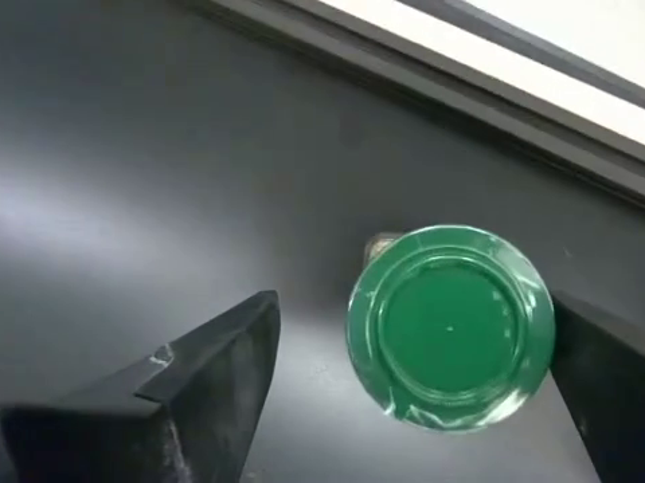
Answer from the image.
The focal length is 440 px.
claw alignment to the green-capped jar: Right: 0.00m; up: 0.01m.
